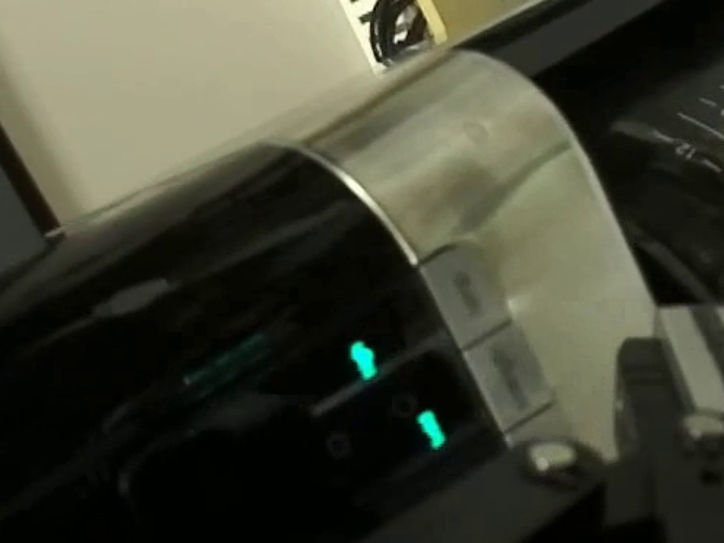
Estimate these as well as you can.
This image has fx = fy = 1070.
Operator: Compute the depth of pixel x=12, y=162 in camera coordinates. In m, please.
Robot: 0.549 m.
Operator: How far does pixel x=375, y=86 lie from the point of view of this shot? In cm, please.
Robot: 21.7 cm from the camera.
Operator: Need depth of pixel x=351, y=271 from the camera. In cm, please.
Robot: 17.7 cm or so.
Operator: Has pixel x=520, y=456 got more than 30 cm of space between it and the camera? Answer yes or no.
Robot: No
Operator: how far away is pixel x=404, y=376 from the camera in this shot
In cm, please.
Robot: That's 17.7 cm.
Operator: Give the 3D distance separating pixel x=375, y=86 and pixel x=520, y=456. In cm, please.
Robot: Around 11.5 cm.
